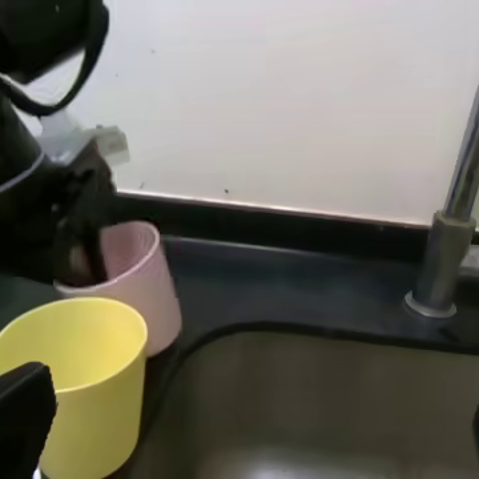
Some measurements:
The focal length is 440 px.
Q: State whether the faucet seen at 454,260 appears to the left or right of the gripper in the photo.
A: Right
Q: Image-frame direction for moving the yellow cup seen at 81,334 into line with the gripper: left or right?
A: Right
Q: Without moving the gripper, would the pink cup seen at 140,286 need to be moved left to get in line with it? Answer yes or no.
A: No
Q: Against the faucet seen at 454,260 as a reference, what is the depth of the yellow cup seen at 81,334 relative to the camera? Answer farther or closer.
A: Closer
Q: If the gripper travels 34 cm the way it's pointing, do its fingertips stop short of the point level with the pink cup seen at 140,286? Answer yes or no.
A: No
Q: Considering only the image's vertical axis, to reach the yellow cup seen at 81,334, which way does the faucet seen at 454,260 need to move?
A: Down
